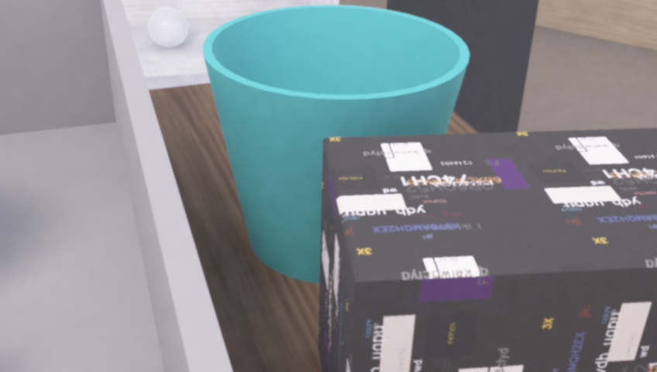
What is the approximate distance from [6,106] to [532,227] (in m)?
0.27

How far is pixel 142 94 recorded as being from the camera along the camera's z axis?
0.22 metres

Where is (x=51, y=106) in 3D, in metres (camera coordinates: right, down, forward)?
(-0.128, -0.037, 0.355)

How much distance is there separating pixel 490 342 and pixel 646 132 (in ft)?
0.28

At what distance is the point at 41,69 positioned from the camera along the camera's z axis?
0.34 metres

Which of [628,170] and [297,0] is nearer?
[628,170]

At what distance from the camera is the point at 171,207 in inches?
6.69

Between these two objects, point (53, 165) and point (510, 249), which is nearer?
point (510, 249)

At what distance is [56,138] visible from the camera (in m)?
0.35

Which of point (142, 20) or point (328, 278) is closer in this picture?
point (328, 278)

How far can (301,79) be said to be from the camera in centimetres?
30.0

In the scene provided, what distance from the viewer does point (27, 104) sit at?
0.35 metres

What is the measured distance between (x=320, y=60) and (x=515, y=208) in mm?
144

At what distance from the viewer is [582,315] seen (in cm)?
16.1

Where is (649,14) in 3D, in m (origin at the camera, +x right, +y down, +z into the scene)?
(1.266, -0.677, 3.022)

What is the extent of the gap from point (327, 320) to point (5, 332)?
10.6cm

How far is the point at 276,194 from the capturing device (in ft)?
0.81
